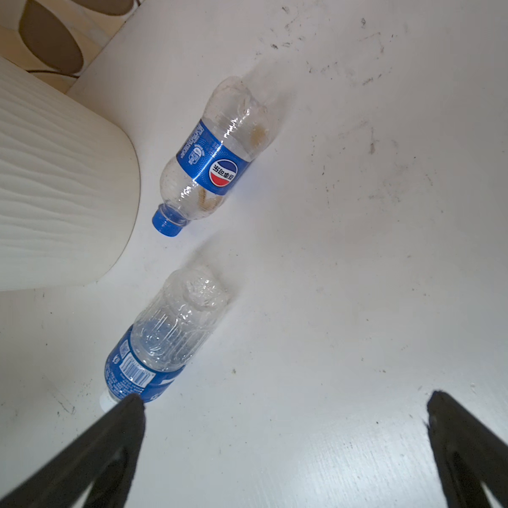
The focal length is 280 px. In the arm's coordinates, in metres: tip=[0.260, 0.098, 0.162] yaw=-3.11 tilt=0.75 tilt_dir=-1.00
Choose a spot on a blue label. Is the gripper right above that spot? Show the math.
Blue label: at (213, 166)
Going straight down, the gripper lands at: (365, 342)
Error right in the image ≈ -0.118 m
Error up in the image ≈ 0.141 m
Image right, in the arm's axes = (cos(yaw), sin(yaw)) = (cos(-3.11), sin(-3.11)) = (-1.000, -0.032)
Image up, in the arm's axes = (-sin(yaw), cos(yaw)) = (0.032, -1.000)
Move = error right · image right + error up · image up = -0.118 · (-1.000, -0.032) + 0.141 · (0.032, -1.000) = (0.123, -0.137) m
Target = tip + move = (0.260, 0.098) + (0.123, -0.137) = (0.383, -0.039) m
Length of the move = √(0.123² + (-0.137)²) = 0.184 m
Lined up (within 0.02 m)? 0.184 ≥ 0.02, so no
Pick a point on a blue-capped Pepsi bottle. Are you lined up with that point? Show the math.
Blue-capped Pepsi bottle: at (233, 133)
Going straight down, the gripper lands at: (365, 342)
Error right in the image ≈ -0.094 m
Error up in the image ≈ 0.163 m
Image right, in the arm's axes = (cos(yaw), sin(yaw)) = (cos(-3.11), sin(-3.11)) = (-1.000, -0.032)
Image up, in the arm's axes = (-sin(yaw), cos(yaw)) = (0.032, -1.000)
Move = error right · image right + error up · image up = -0.094 · (-1.000, -0.032) + 0.163 · (0.032, -1.000) = (0.099, -0.160) m
Target = tip + move = (0.260, 0.098) + (0.099, -0.160) = (0.359, -0.062) m
Length of the move = √(0.099² + (-0.160)²) = 0.188 m
Lined up (within 0.02 m)? 0.188 ≥ 0.02, so no
